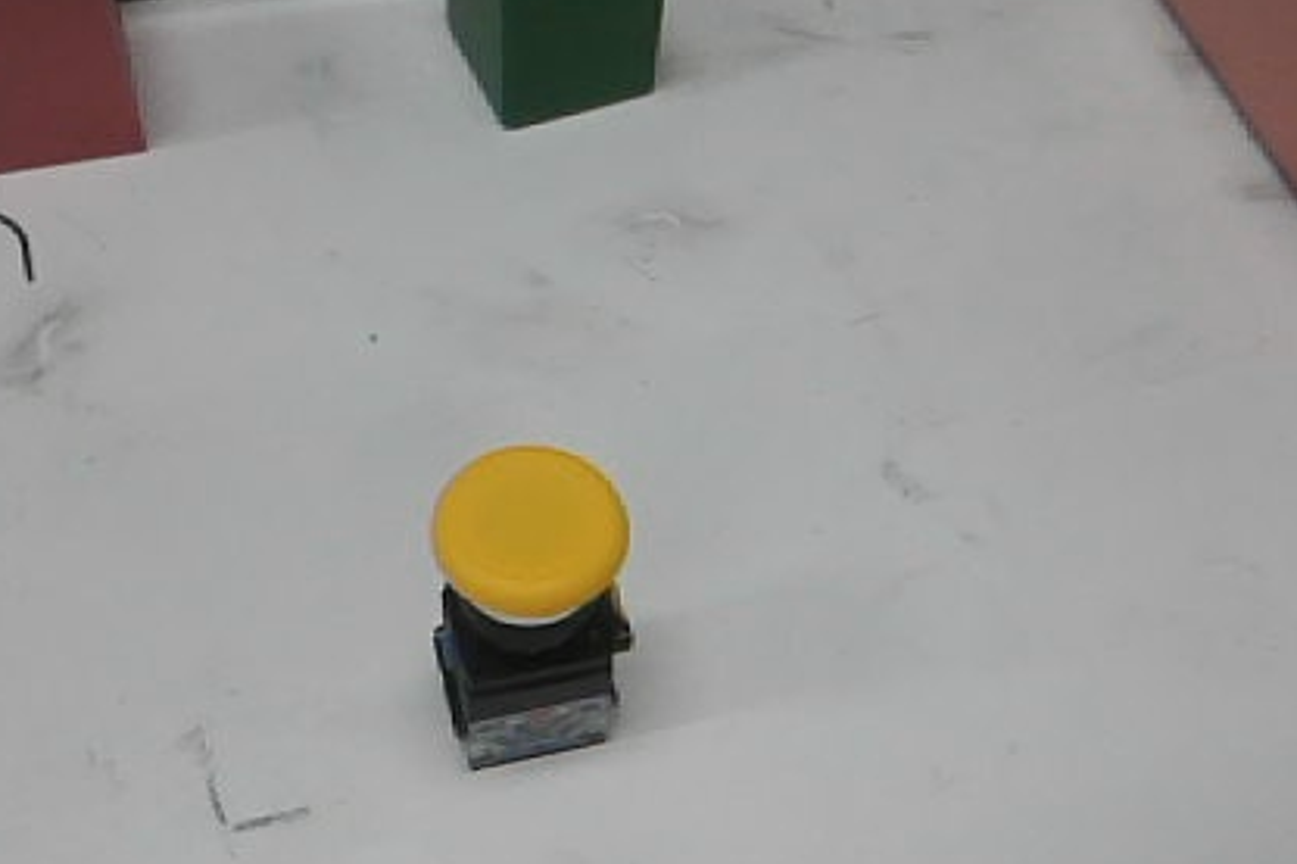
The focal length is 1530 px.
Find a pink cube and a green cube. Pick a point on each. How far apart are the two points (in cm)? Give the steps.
Pink cube: at (4, 73), depth ≈ 40.2 cm
Green cube: at (553, 45), depth ≈ 42.9 cm
Offset in the image plane ≈ 14.3 cm
Depth offset = 42.9 - 40.2 = 2.7 cm
Straight-line distance = √(offset in the image plane² + depth offset²) = √(14.3² + 2.7²) = 14.6 cm
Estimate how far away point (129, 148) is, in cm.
43.4
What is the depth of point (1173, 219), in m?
0.44
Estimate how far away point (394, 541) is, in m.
0.38
